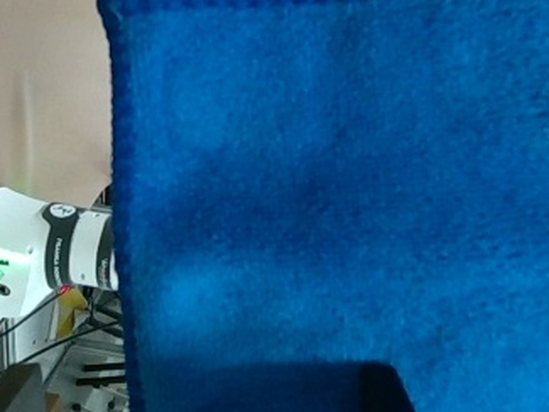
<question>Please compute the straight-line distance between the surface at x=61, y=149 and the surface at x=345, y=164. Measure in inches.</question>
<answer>45.8 in</answer>
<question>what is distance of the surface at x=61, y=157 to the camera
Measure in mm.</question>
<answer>1229 mm</answer>
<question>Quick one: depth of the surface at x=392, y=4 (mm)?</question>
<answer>135 mm</answer>
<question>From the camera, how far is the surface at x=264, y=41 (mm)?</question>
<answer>134 mm</answer>
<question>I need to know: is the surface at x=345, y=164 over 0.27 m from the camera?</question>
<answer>no</answer>
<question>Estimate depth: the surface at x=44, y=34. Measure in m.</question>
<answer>1.049 m</answer>
